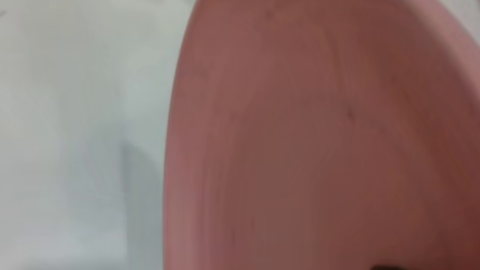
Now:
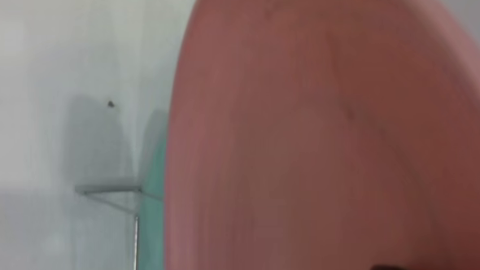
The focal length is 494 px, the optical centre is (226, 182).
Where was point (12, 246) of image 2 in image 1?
[155, 262]
